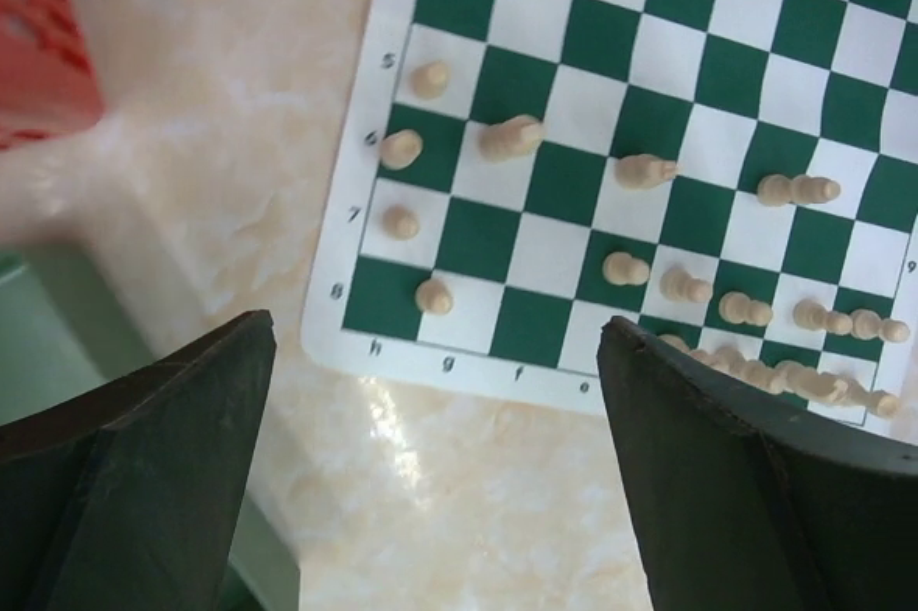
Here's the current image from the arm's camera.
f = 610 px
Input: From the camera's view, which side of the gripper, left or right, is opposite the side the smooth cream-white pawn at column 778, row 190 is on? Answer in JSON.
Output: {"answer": "left"}
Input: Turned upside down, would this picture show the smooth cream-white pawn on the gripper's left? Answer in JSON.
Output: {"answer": "yes"}
